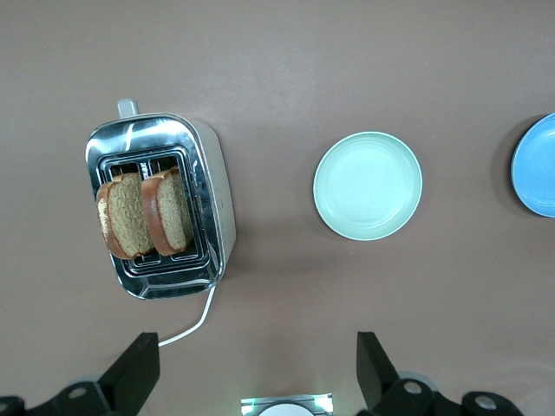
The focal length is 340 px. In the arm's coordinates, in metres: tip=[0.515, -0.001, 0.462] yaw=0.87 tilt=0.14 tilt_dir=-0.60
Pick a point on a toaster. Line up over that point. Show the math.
Toaster: at (147, 145)
Going straight down, the gripper lands at: (270, 186)
Gap right in the picture ~ -0.151 m
Gap up in the picture ~ 0.086 m
Picture right, in the arm's axes = (cos(yaw), sin(yaw)) = (cos(0.87), sin(0.87)) = (0.645, 0.764)
Picture up, in the arm's axes = (-sin(yaw), cos(yaw)) = (-0.764, 0.645)
Move = gap right * picture right + gap up * picture up = -0.151 * (0.645, 0.764) + 0.086 * (-0.764, 0.645) = (-0.163, -0.060) m
Goal = tip + move = (0.515, -0.001) + (-0.163, -0.060) = (0.352, -0.061) m
Distance to move = sqrt((-0.163)**2 + (-0.060)**2) = 0.174 m
Lined up before the move (within 0.02 m)? 0.174 >= 0.02, so no
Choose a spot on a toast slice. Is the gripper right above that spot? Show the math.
Toast slice: at (127, 240)
Going straight down, the gripper lands at: (270, 186)
Gap right in the picture ~ -0.177 m
Gap up in the picture ~ -0.030 m
Picture right, in the arm's axes = (cos(yaw), sin(yaw)) = (cos(0.87), sin(0.87)) = (0.645, 0.764)
Picture up, in the arm's axes = (-sin(yaw), cos(yaw)) = (-0.764, 0.645)
Move = gap right * picture right + gap up * picture up = -0.177 * (0.645, 0.764) + (-0.030) * (-0.764, 0.645) = (-0.091, -0.155) m
Goal = tip + move = (0.515, -0.001) + (-0.091, -0.155) = (0.424, -0.156) m
Distance to move = sqrt((-0.091)**2 + (-0.155)**2) = 0.180 m
Lined up (within 0.02 m)? 0.180 >= 0.02, so no
